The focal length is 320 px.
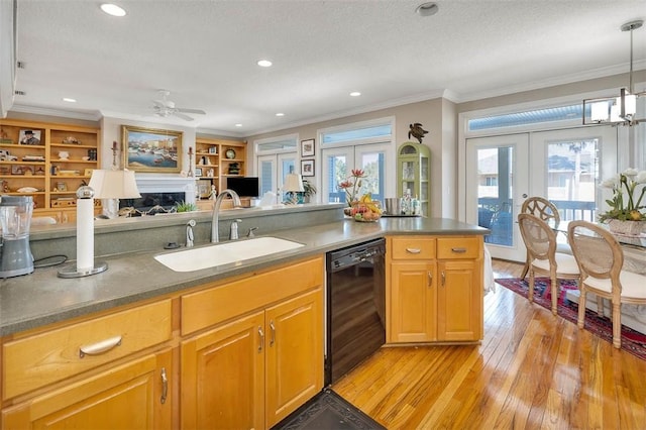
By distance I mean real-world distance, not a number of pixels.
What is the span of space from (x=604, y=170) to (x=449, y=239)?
321 cm

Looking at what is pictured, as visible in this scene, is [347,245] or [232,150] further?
[232,150]

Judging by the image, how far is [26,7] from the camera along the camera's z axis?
7.95ft

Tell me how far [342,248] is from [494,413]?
120 cm

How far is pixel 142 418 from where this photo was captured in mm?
1099

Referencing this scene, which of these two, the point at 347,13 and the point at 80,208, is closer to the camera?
the point at 80,208

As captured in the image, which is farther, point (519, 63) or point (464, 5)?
point (519, 63)

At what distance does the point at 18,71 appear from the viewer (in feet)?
12.4

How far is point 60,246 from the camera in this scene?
4.76ft

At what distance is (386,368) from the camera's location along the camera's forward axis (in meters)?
2.12

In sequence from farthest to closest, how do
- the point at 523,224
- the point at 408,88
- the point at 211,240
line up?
1. the point at 408,88
2. the point at 523,224
3. the point at 211,240

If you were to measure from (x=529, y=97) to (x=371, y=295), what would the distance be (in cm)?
408

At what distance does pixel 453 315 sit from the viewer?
2.35 meters

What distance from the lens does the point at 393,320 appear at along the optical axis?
2316mm

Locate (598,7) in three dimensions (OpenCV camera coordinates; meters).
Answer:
(2.20, -1.66, 2.53)

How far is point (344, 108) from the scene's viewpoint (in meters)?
5.81

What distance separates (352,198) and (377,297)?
52.8 inches

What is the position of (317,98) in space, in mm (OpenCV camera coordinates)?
(-91, -1902, 5148)

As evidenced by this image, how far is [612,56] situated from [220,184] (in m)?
7.68

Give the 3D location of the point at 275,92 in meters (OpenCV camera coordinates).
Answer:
(-0.73, -1.86, 4.78)

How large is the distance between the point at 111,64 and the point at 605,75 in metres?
5.88

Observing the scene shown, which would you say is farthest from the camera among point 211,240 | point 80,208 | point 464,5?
point 464,5

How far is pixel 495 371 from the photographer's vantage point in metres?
2.08
